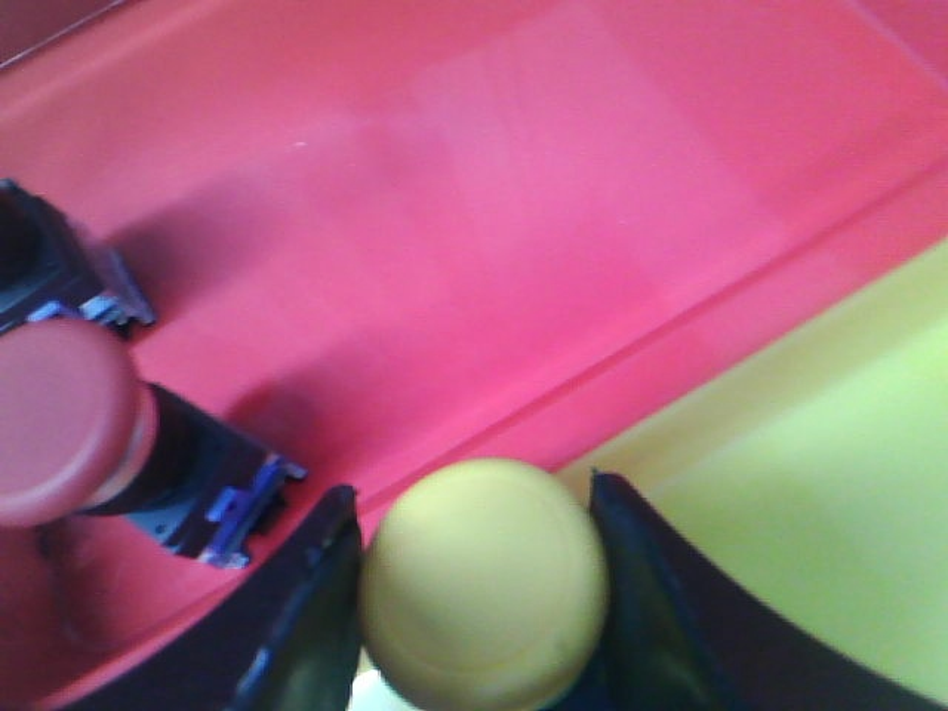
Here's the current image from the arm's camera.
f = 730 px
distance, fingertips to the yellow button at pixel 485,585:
0.8in
